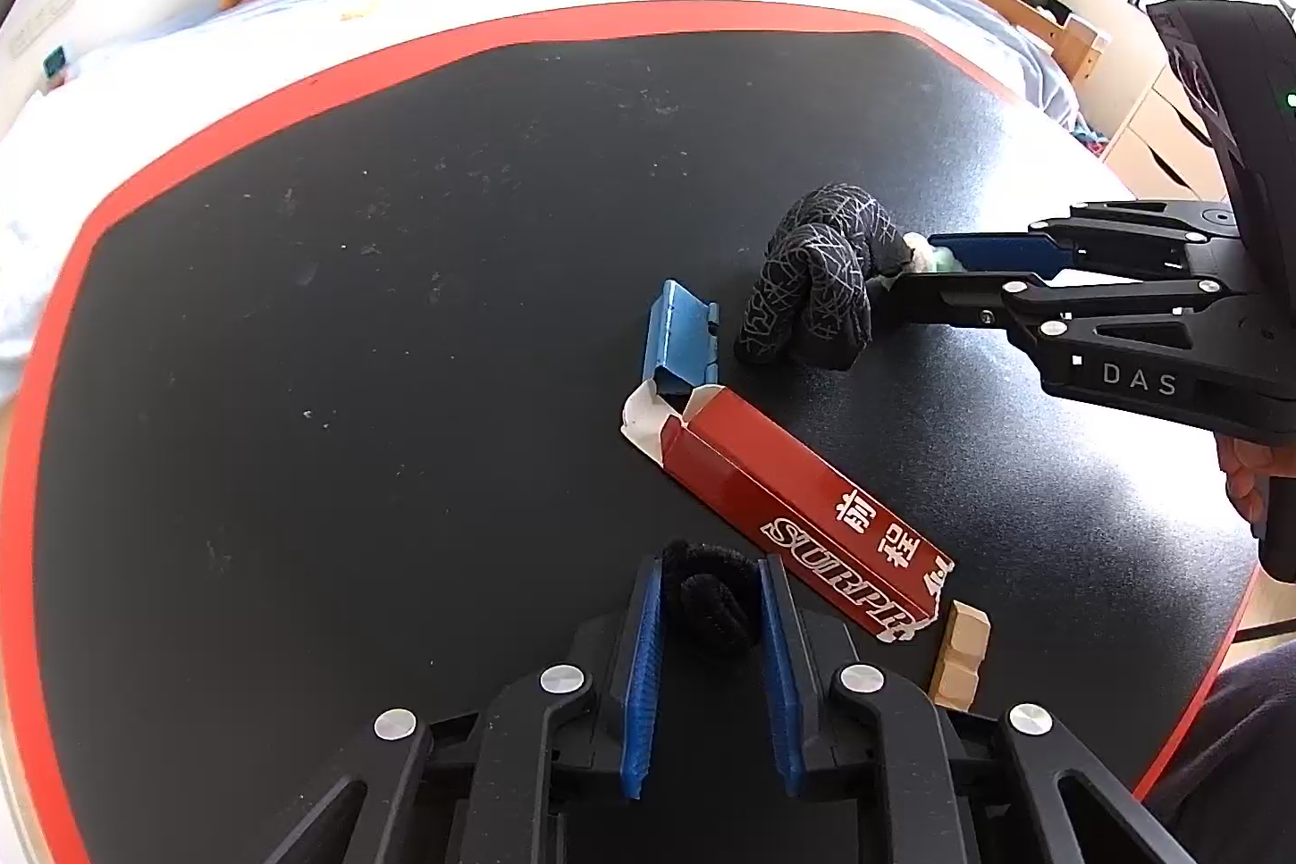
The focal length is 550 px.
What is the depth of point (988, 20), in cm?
63.5
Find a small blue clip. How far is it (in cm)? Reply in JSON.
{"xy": [679, 332], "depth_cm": 15.0}
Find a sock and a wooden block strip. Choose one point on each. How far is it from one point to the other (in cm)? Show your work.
Sock: pixel (815, 277), depth ≈ 13.6 cm
Wooden block strip: pixel (958, 654), depth ≈ 12.8 cm
Difference in the image plane ≈ 10.6 cm
Depth difference = 13.6 − 12.8 = 0.8 cm
Total distance = √(difference in the image plane² + depth difference²) = √(10.6² + 0.8²) = 10.6 cm
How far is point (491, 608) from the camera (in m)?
0.120
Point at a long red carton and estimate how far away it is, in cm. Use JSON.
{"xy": [794, 524], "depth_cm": 13.0}
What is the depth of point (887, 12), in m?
0.599
